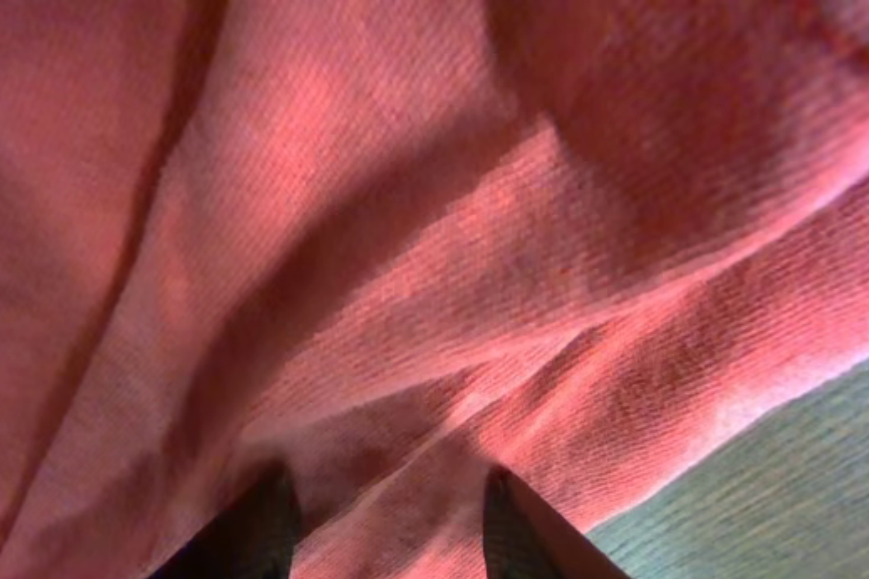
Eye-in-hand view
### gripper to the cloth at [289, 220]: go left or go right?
Compared with the jaws, the cloth at [289, 220] is off to the left.

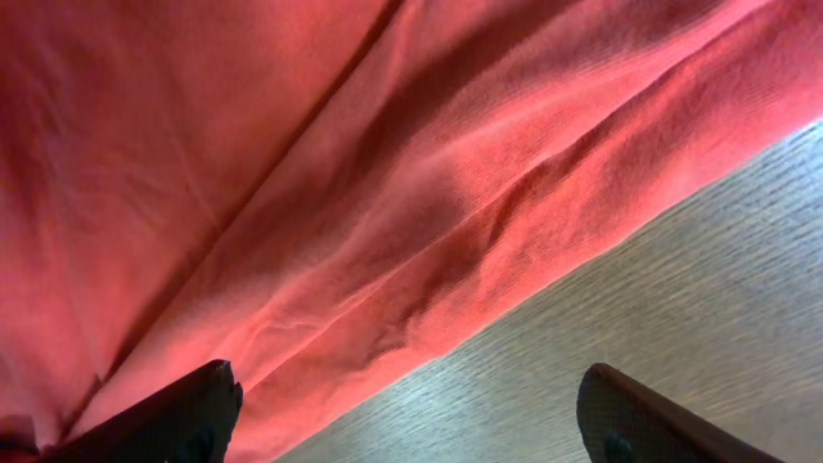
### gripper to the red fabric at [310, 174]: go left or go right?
Compared with the jaws, the red fabric at [310, 174] is off to the left.

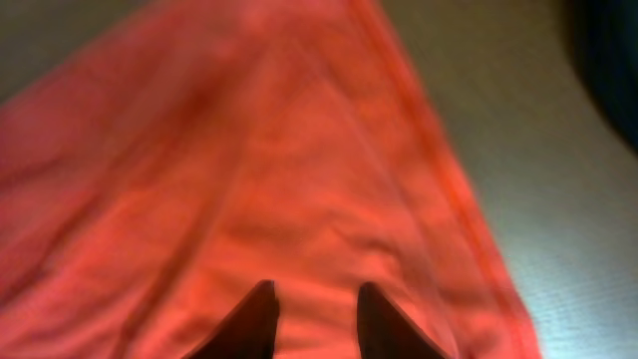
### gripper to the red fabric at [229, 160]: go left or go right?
Compared with the jaws, the red fabric at [229, 160] is off to the left.

